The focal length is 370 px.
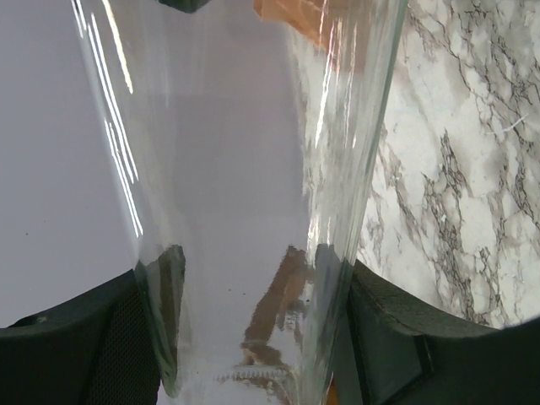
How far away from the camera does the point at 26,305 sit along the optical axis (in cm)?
56.4

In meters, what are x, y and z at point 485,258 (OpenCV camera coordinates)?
(0.204, 0.053, 0.344)

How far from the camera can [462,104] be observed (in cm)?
35.0

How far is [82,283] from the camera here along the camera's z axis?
59.0 cm

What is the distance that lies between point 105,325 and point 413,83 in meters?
0.42

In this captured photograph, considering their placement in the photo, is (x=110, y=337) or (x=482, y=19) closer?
(x=110, y=337)

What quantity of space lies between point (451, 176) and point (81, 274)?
558 mm

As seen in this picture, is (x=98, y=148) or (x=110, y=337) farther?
(x=98, y=148)

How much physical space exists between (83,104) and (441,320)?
0.68m

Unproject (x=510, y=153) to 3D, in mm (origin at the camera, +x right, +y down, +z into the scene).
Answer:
(204, -41, 308)

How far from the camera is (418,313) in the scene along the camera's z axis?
81 mm

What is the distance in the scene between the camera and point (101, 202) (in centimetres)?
61.1

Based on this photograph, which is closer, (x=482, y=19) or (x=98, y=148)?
(x=482, y=19)

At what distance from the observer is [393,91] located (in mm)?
447

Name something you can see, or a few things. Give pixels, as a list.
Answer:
- clear wine bottle [245,211]

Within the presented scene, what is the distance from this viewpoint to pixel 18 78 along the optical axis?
1.949 feet

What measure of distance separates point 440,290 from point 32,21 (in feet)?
2.44

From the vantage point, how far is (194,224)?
9.5cm
